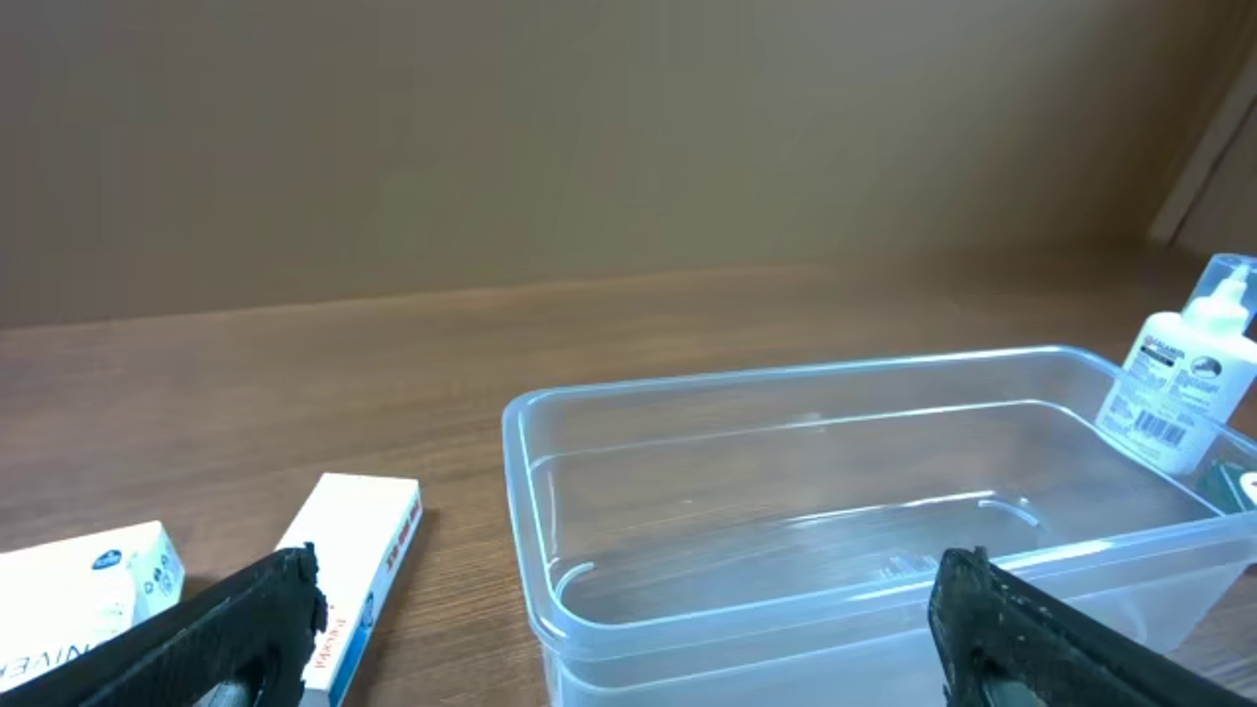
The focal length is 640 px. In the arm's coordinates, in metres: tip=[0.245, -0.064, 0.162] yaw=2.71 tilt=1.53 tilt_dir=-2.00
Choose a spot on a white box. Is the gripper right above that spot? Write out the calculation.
White box: at (81, 588)
Where the gripper would land: below the picture
Offset right in the picture: about -0.207 m
Offset up in the picture: about 0.104 m
Picture right, in the arm's axes = (cos(yaw), sin(yaw)) = (cos(2.71), sin(2.71)) = (-0.908, 0.418)
Picture up, in the arm's axes = (-sin(yaw), cos(yaw)) = (-0.418, -0.908)
Move = offset right * picture right + offset up * picture up = -0.207 * (-0.908, 0.418) + 0.104 * (-0.418, -0.908) = (0.144, -0.181) m
New position = tip + move = (0.245, -0.064) + (0.144, -0.181) = (0.389, -0.245) m
Distance to move = sqrt(0.144^2 + (-0.181)^2) = 0.231 m
Lined up (within 0.02 m)? 0.231 >= 0.02, so no
